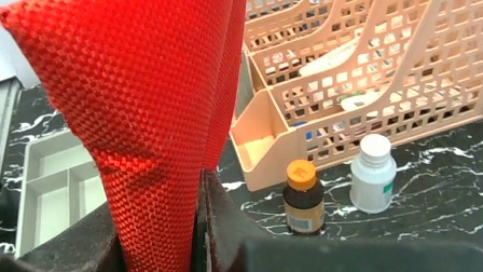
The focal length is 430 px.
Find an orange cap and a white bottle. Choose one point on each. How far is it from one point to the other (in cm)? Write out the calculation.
Orange cap: at (300, 171), depth ≈ 43.3 cm
White bottle: at (374, 168), depth ≈ 44.0 cm
Gap across the image ≈ 7.9 cm
Depth gap = 44.0 - 43.3 = 0.7 cm
Straight-line distance = √(gap across the image² + depth gap²) = √(7.9² + 0.7²) = 7.9 cm
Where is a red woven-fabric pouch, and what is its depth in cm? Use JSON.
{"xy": [133, 44], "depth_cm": 6.3}
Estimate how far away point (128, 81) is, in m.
0.064
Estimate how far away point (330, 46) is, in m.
0.623
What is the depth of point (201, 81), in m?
0.078
